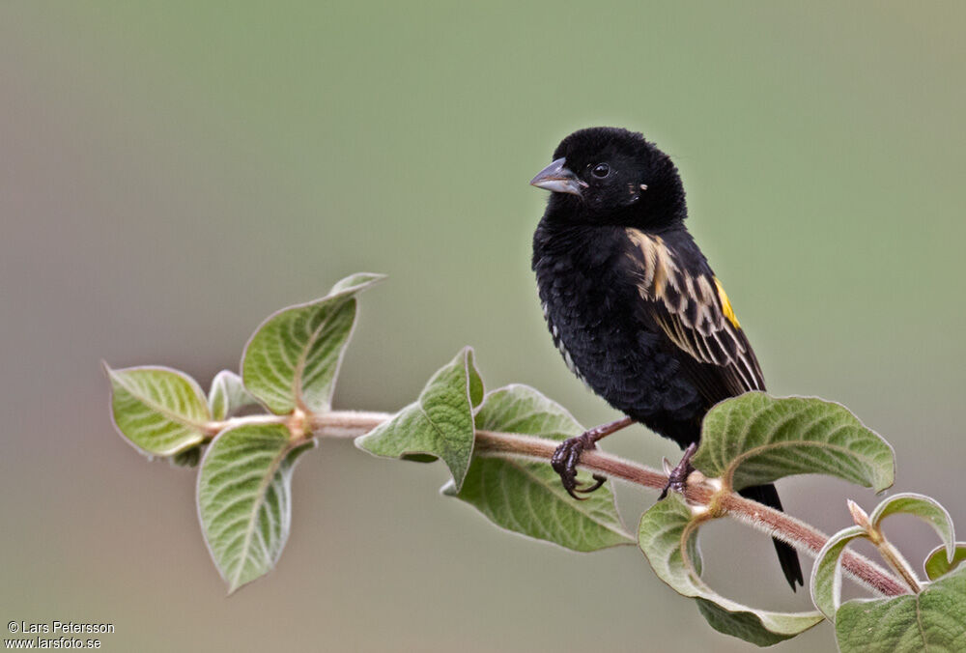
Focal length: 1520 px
### How wide does the black bird located at x=639, y=301 measure?
2.1 in

### Find which of the black bird located at x=639, y=301 and the green leaf located at x=790, y=442 lies farther from the camera.
the black bird

### The hairy stem — depth?
14.9 in

### Measure the black bird located at x=639, y=301 for me, longest side.
6.4 in

